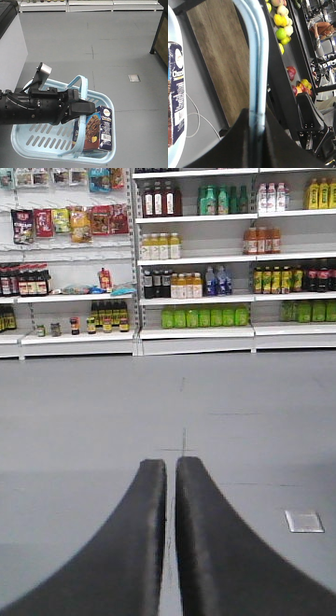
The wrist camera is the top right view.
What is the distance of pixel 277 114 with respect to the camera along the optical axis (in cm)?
114.3

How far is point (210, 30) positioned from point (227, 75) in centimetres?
33.6

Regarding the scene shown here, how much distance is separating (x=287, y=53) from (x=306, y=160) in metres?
1.336

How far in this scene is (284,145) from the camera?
73 mm

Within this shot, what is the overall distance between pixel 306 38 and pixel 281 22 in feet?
3.041

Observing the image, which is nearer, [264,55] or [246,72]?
[264,55]

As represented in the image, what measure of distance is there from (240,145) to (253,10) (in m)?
0.064

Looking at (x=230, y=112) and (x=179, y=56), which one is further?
(x=230, y=112)

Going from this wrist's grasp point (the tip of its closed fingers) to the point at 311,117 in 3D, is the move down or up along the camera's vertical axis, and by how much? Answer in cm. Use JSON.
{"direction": "down", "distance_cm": 4.6}

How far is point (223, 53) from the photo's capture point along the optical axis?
123.7 cm

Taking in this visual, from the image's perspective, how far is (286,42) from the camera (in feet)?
4.053

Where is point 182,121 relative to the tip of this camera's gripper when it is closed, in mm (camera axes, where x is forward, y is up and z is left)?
(107, -23, 92)

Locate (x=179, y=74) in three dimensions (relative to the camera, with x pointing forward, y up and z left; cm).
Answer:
(21.2, 1.2, 8.7)

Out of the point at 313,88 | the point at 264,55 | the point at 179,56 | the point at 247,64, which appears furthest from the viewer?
the point at 313,88

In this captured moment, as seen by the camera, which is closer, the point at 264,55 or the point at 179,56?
the point at 264,55

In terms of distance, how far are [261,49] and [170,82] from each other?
0.142 m

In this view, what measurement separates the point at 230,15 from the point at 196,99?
65.8 cm

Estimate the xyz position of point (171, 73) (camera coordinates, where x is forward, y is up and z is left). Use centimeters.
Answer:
(19.4, 1.1, 8.8)

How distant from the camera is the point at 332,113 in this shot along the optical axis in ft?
6.348

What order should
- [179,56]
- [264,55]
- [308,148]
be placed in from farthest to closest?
[308,148]
[179,56]
[264,55]

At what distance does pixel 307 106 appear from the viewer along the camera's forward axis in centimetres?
36.3

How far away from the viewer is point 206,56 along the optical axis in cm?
131.5

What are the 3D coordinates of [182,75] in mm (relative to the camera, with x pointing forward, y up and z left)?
(219, 10, 87)

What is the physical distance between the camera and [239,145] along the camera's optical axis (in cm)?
7.4

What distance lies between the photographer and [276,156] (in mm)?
65

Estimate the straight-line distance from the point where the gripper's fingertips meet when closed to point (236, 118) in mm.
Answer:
1282

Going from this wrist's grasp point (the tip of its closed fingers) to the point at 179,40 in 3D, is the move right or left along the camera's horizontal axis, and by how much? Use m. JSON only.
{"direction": "left", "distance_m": 0.093}
